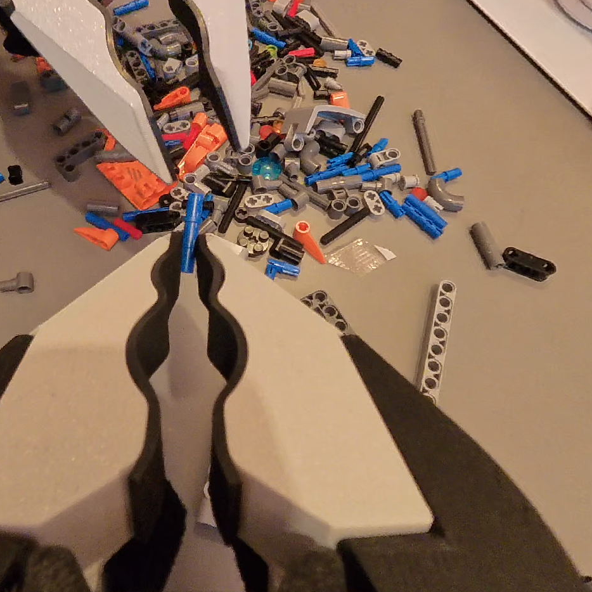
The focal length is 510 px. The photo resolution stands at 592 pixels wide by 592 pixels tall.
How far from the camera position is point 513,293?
0.883 feet

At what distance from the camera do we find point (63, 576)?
0.053 meters

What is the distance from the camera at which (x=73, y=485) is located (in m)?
0.063

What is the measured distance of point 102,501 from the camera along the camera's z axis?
0.063m

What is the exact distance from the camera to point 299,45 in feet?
1.053

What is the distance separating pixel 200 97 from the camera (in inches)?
11.48

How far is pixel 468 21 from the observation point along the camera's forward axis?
357 millimetres

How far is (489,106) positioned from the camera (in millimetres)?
324

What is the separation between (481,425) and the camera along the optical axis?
0.237 metres
